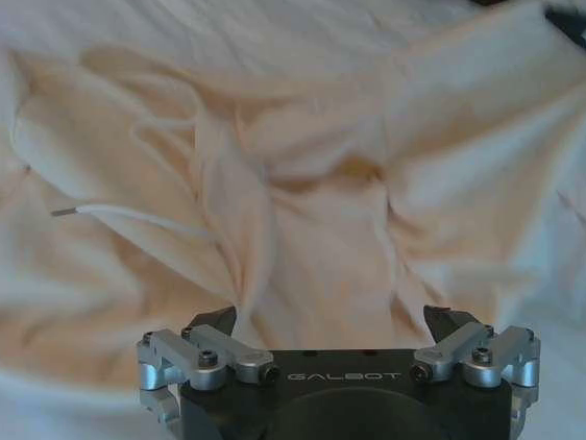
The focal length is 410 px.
**Question:** From where the camera stands, is point (275, 315) or the cream cloth at (318, 173) closer? Answer in a sentence.
**Answer:** Of point (275, 315) and the cream cloth at (318, 173), the camera is closer to point (275, 315).

**Question:** Relative to the camera, is point (54, 8) nearer than point (238, 145)? Answer yes or no.
**Answer:** no

**Question:** camera to point (333, 253) distance pls
Answer in a sentence.
**Answer:** As far as I can tell, point (333, 253) is 35.5 cm from the camera.

**Question:** Find which of point (71, 21) and point (444, 184) lies farther from the camera. Answer in a sentence.
**Answer:** Of the two, point (71, 21) and point (444, 184), the farther is point (71, 21).

**Question:** Where along the depth axis is point (430, 58), counting from the camera? Answer in a sentence.
**Answer:** The distance from the camera to point (430, 58) comes out to 34.8 cm.

